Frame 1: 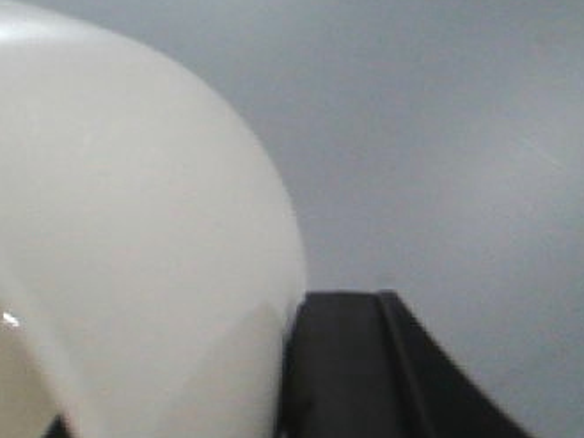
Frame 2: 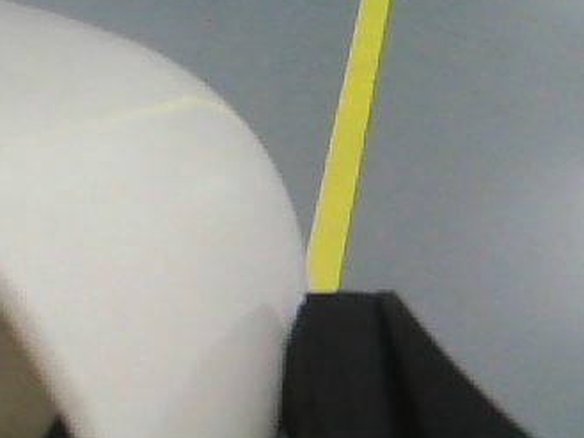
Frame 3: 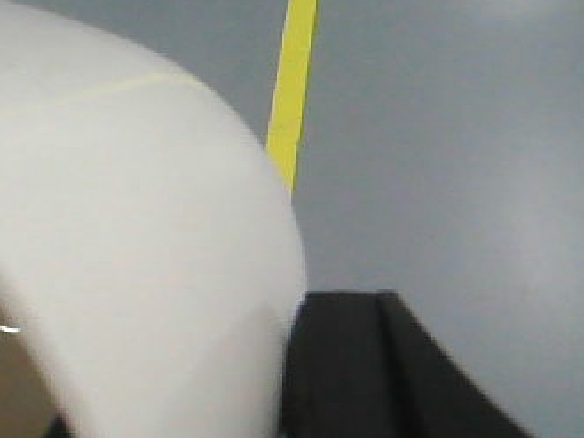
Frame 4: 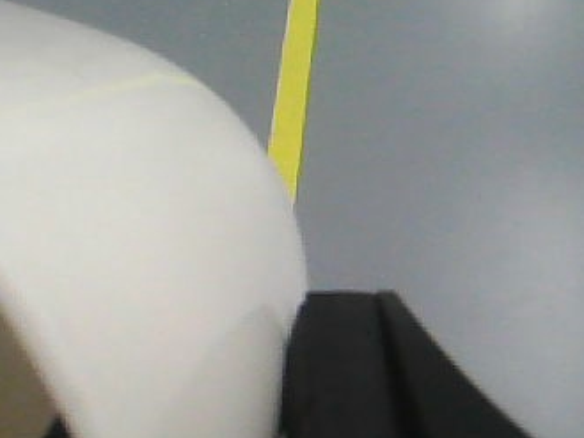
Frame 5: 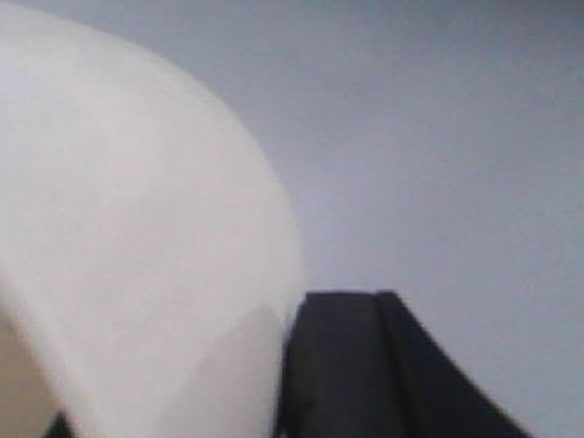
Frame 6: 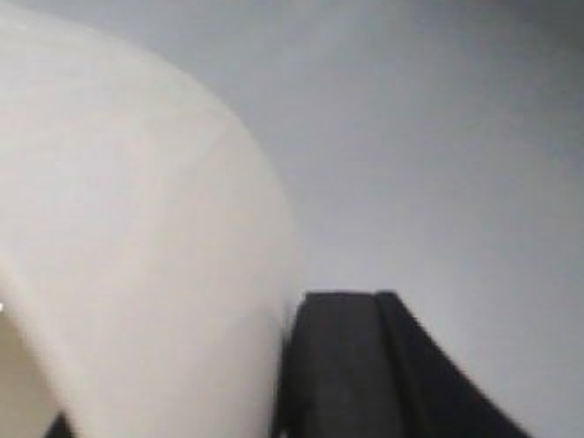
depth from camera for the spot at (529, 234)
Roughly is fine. about 4 ft
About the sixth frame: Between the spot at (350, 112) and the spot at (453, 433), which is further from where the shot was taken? the spot at (350, 112)
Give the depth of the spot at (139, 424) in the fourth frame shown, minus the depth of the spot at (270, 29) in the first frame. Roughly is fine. -5 ft
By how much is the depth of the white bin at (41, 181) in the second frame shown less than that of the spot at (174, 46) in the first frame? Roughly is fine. 5 ft
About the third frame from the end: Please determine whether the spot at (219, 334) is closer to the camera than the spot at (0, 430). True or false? true
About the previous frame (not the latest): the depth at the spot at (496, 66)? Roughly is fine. about 5 ft
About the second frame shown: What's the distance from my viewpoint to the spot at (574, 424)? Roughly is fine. about 4 ft
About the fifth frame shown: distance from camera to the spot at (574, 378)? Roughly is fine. about 4 ft
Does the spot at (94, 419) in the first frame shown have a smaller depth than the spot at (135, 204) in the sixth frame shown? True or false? true
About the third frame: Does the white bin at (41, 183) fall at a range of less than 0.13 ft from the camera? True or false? false
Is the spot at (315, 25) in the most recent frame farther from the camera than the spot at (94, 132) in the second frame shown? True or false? true
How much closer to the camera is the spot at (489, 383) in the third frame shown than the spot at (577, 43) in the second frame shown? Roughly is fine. 1 ft
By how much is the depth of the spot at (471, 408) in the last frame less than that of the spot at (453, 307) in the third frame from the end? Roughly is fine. 4 ft
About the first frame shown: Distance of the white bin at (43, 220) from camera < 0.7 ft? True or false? true
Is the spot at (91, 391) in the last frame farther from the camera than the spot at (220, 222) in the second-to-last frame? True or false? false
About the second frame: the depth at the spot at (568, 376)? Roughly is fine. about 4 ft
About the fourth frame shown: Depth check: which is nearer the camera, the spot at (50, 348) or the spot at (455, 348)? the spot at (50, 348)
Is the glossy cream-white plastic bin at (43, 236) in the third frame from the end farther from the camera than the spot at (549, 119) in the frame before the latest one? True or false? false
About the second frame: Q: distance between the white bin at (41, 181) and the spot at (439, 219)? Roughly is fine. about 4 ft
